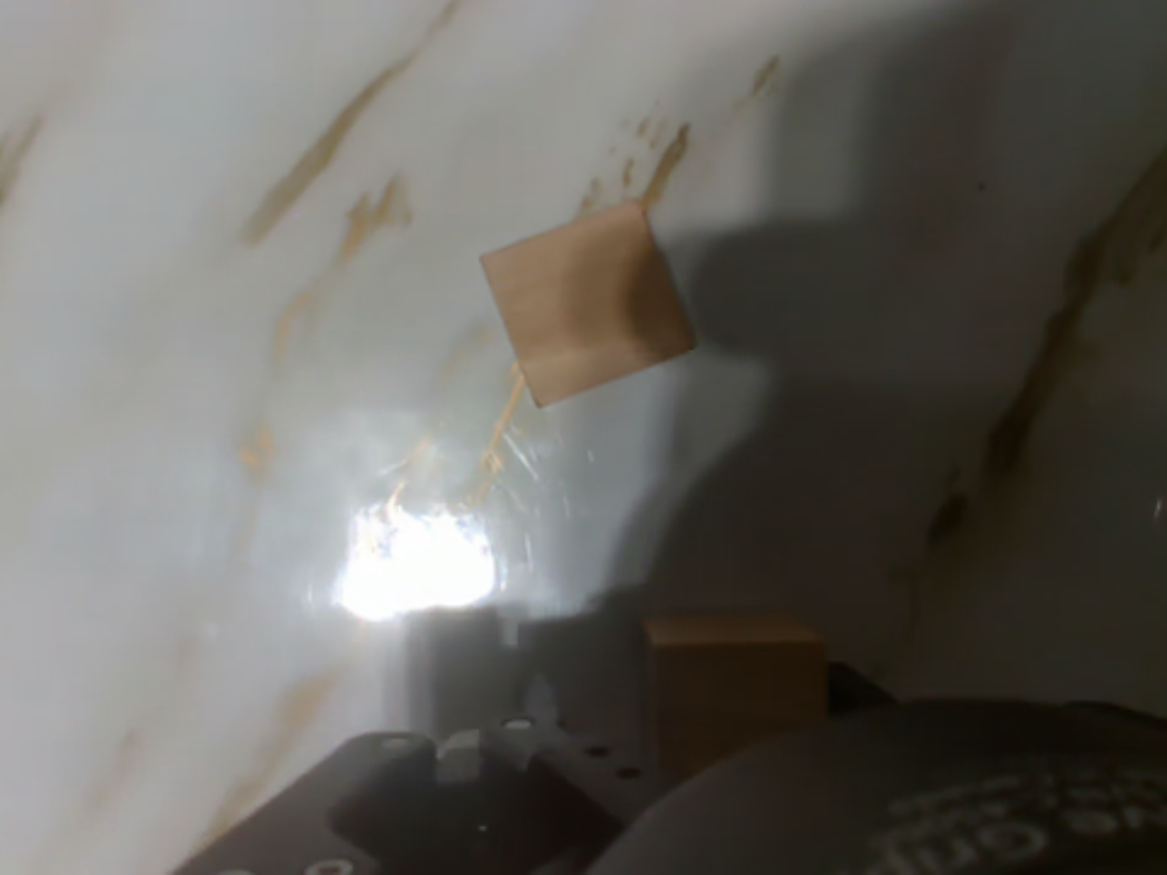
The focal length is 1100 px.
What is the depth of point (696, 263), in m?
0.223
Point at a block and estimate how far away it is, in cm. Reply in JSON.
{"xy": [589, 305], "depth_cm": 19.4}
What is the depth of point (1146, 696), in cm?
22.1
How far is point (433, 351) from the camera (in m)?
0.224
